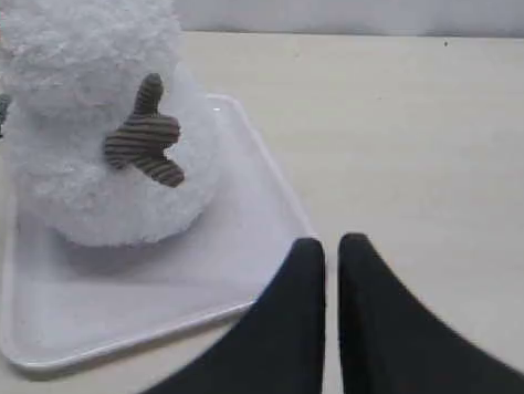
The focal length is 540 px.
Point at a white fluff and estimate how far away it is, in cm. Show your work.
Position in the image: (87, 23)
Edge pixels: (13, 100), (194, 81)
Span in the image = √((194 − 13)² + (100 − 81)²) = 182 px
Actual span ≈ 10.9 cm
Depth = focal length × actual span / span in the image = 540 × 10.9 / 182 = 32.3 cm
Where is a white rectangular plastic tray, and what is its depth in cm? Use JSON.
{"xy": [79, 303], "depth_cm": 33.6}
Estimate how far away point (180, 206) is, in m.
0.361
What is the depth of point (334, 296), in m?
0.350
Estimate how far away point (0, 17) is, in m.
0.284
